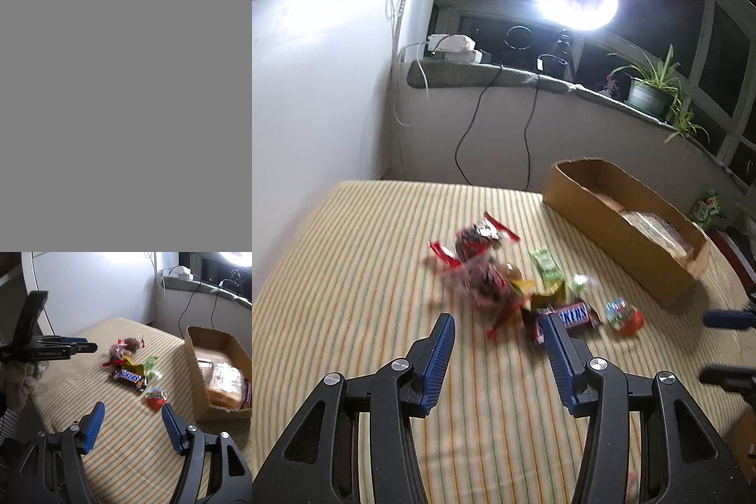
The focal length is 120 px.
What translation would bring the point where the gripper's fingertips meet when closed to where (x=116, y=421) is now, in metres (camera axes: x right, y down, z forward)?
(-0.026, 0.044, 0.069)

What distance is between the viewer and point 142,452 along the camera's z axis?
15.9 centimetres

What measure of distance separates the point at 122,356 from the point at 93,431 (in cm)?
21.3

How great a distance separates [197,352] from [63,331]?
47.7 centimetres

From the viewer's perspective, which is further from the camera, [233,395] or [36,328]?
[36,328]

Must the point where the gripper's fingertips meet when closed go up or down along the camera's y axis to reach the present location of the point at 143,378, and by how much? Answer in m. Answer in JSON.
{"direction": "up", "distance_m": 0.031}

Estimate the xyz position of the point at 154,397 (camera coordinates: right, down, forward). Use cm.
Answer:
(5.1, 3.4, 20.7)

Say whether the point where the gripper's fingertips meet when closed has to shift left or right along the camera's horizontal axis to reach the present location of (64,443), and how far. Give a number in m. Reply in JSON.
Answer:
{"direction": "left", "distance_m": 0.047}

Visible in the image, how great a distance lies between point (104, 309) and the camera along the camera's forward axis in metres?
0.470

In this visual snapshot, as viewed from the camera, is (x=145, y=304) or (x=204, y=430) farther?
(x=145, y=304)

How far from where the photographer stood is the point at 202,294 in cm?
38.2

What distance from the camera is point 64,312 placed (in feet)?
1.175

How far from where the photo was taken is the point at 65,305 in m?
0.343

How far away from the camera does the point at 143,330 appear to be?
0.394m

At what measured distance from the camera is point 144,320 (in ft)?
2.201

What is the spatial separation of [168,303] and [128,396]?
62.1 centimetres

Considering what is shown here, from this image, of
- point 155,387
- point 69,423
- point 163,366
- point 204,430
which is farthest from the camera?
point 163,366

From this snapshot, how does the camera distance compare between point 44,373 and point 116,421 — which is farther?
point 44,373

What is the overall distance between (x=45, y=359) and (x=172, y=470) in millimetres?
243

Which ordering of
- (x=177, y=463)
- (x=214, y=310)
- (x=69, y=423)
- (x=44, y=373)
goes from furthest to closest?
1. (x=214, y=310)
2. (x=44, y=373)
3. (x=69, y=423)
4. (x=177, y=463)

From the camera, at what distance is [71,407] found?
22.5cm

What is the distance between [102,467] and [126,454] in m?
0.046

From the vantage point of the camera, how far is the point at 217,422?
0.163 meters

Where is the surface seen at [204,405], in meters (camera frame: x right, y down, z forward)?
(0.118, 0.042, 0.149)

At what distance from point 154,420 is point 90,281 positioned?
51.6 cm

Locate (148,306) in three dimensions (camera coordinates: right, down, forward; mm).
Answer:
(131, -434, 620)

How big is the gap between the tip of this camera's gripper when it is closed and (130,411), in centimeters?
8.4
